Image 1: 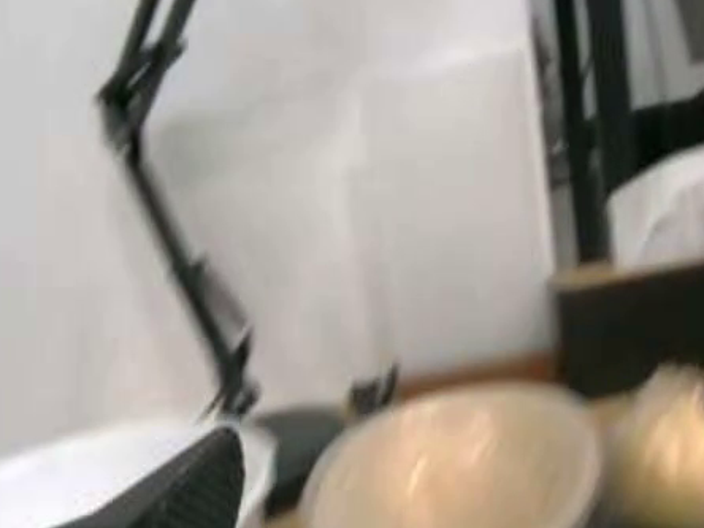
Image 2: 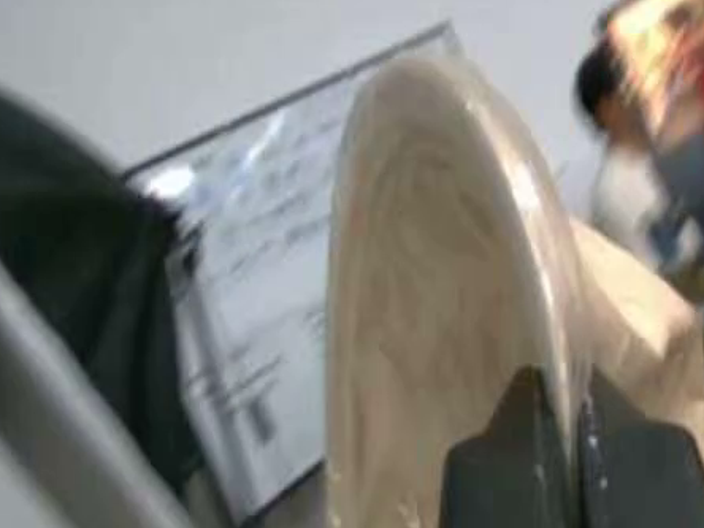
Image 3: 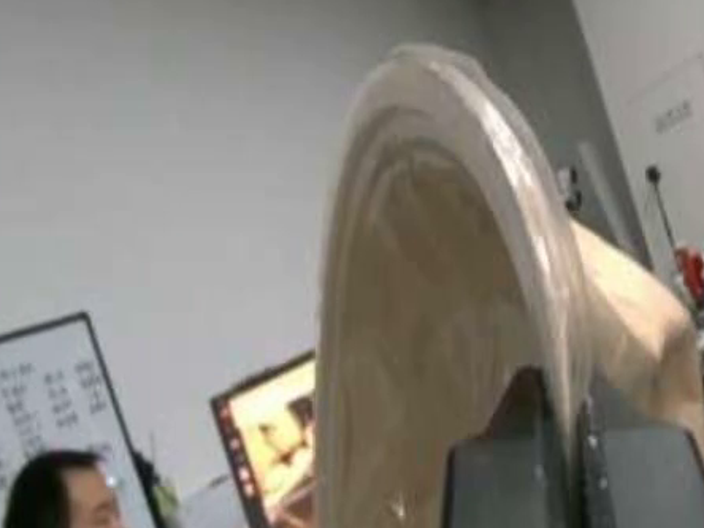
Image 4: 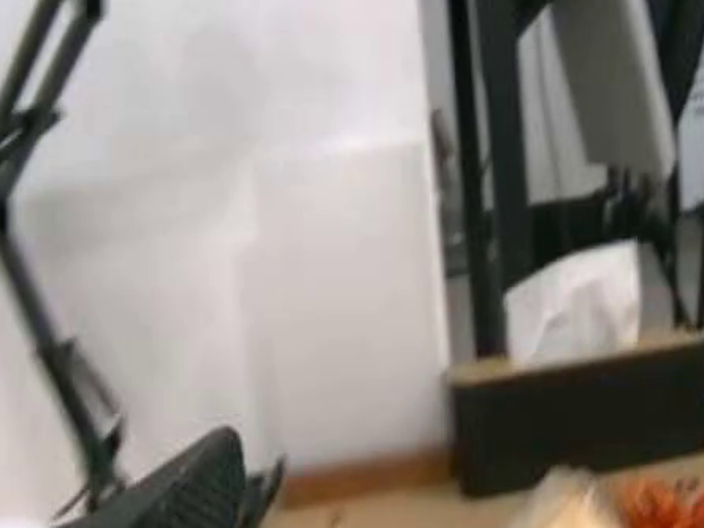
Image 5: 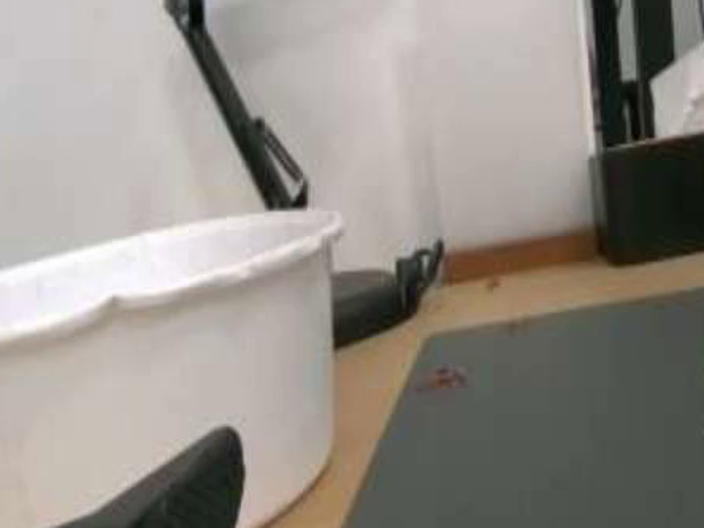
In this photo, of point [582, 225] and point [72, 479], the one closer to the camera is point [72, 479].
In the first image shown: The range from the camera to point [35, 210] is 83.7 cm.
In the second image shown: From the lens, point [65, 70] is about 263.1 cm away.
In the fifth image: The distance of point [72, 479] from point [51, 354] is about 4.0 cm.
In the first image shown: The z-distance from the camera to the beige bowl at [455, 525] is 42.4 cm.
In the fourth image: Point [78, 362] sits 63.6 cm from the camera.
